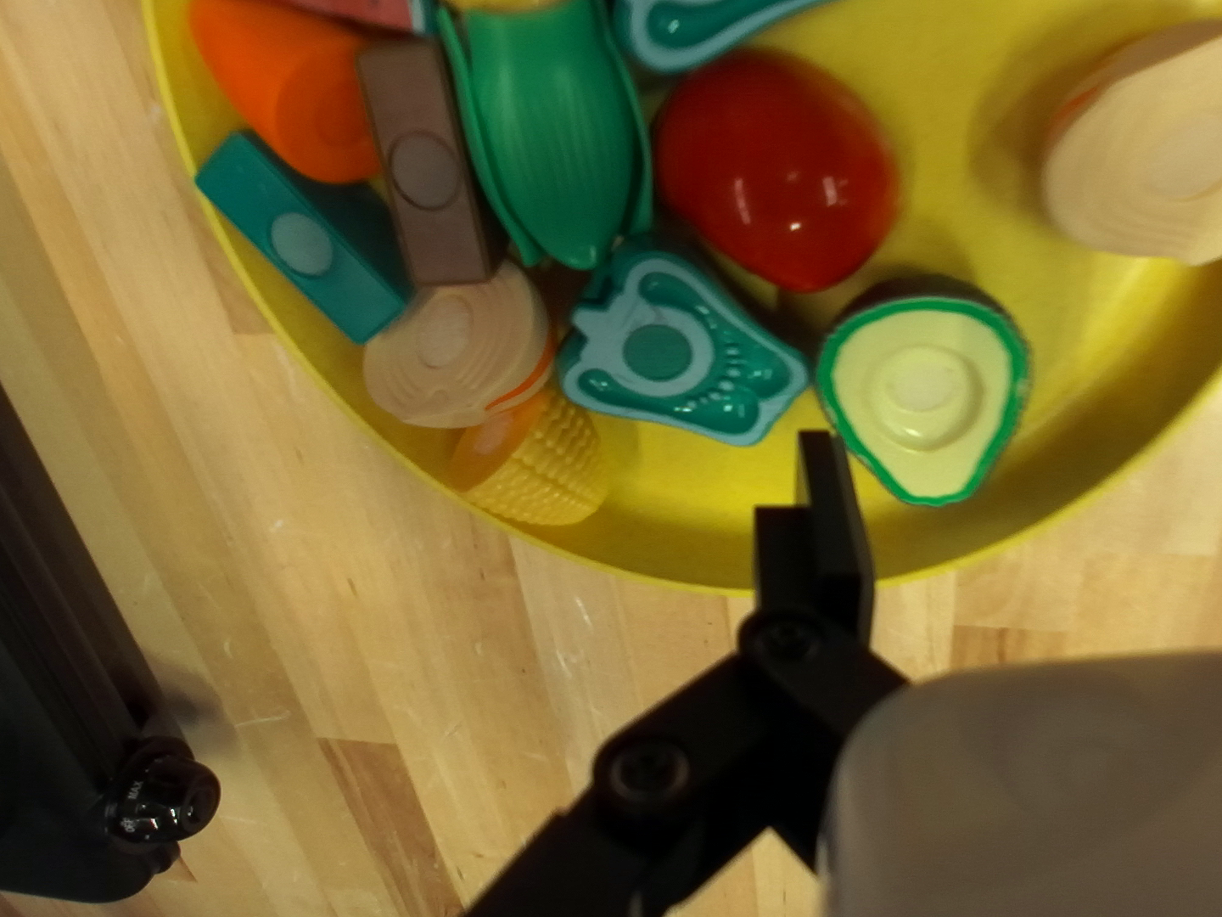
Which way in the image would the shiny red egg-shaped tomato at column 776, row 165 need to slide to cover the smooth green husk, right or left?
Answer:
Left
If something is placed just left of the smooth green husk in the picture, is it on the side of the smooth green husk that faces the shiny red egg-shaped tomato at column 776, row 165?
Answer:
No
Suppose the glossy yellow plate at column 1124, row 383 gets flicked horizontally so it crosses the whole picture before leaving. Does it go left or right?
Answer:
Left
